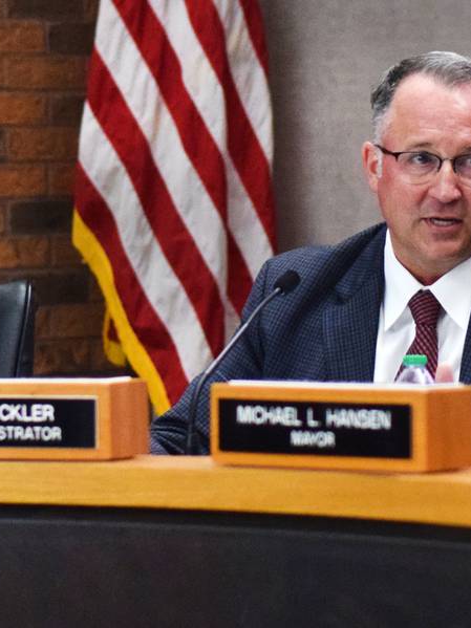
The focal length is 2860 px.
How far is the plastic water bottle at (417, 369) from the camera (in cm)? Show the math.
Edge pixels: (395, 379), (433, 379)
Real size ≈ 4.9 cm
Apparent size = 433 − 395 = 38 px
Depth = focal length × real size / apparent size = 2860 × 4.9 / 38 = 368.8 cm
